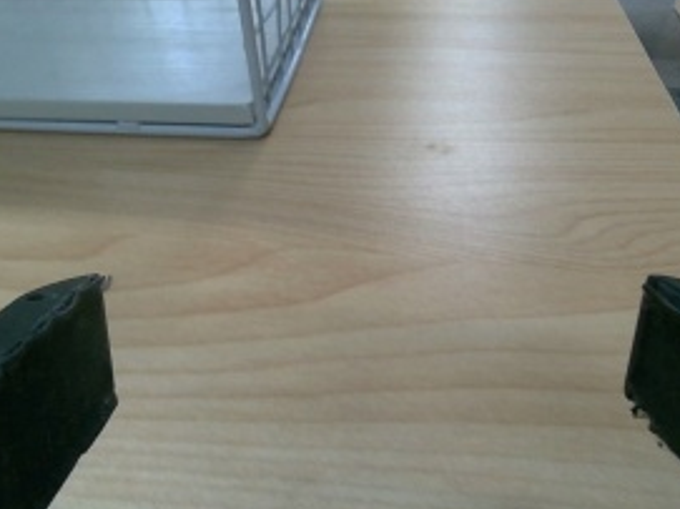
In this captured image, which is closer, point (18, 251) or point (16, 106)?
point (18, 251)

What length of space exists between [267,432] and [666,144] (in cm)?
18.2

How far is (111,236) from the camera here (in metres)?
0.19

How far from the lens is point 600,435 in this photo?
0.425 ft

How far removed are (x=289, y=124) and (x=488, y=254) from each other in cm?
10.5

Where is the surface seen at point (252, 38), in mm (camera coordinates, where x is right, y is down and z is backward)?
(-32, -79, -198)

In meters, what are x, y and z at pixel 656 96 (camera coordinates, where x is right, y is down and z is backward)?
(0.133, -0.066, -0.233)

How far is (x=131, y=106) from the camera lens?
0.22 metres

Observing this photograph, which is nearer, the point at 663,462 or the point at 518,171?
the point at 663,462

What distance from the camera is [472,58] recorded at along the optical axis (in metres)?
0.26

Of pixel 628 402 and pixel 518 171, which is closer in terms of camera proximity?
pixel 628 402

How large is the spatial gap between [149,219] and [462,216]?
0.11m

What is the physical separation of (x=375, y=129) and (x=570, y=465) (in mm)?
146

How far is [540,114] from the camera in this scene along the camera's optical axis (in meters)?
0.23

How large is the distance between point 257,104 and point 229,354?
0.11 metres

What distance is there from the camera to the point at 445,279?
0.544ft

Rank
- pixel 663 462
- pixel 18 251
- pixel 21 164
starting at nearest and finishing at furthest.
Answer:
pixel 663 462, pixel 18 251, pixel 21 164

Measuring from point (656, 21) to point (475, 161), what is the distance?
2.07 metres

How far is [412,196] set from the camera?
194 millimetres

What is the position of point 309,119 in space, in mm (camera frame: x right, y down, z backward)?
(-13, -57, -232)

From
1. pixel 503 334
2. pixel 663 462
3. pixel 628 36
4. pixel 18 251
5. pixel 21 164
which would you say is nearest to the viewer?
pixel 663 462

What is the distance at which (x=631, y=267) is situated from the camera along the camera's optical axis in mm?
166

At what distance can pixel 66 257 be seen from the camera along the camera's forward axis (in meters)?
0.18
